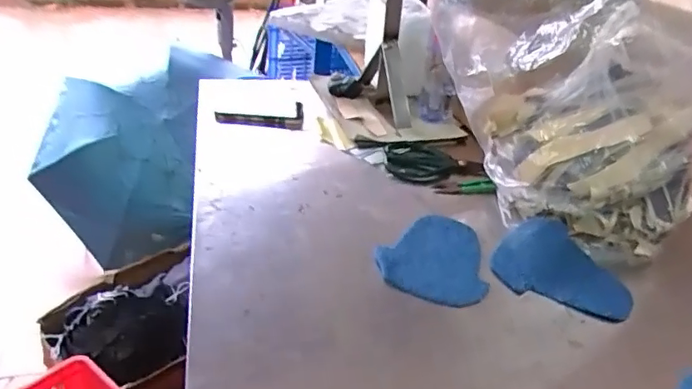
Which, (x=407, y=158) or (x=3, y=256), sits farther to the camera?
(x=3, y=256)

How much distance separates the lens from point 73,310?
144.6 cm

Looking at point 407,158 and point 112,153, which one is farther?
point 112,153

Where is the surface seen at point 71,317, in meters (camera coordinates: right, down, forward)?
(-0.718, 0.322, 1.436)

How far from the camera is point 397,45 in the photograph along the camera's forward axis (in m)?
1.00

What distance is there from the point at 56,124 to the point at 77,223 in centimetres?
38.4

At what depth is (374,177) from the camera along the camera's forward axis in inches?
32.92

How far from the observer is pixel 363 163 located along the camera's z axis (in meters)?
0.87

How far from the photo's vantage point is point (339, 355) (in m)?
0.52

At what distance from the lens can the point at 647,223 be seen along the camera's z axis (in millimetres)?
687

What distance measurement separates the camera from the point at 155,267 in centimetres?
170.3

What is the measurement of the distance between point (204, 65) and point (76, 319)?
1.05m

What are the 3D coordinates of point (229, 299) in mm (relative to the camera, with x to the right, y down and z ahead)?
(-123, 111, 577)

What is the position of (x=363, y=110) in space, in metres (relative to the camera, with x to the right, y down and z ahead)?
(0.034, -0.158, 1.037)

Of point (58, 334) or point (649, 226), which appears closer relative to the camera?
point (649, 226)

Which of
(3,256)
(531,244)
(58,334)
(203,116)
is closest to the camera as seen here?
(531,244)

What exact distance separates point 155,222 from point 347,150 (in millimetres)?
1175

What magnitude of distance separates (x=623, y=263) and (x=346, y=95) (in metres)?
0.59

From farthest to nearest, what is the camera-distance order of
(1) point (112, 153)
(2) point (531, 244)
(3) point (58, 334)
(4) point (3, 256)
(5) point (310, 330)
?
(4) point (3, 256) → (1) point (112, 153) → (3) point (58, 334) → (2) point (531, 244) → (5) point (310, 330)

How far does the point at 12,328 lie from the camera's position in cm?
189.8

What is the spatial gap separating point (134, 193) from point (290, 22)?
2.615 feet

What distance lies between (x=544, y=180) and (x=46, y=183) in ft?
6.27

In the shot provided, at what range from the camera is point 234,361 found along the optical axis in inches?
19.65
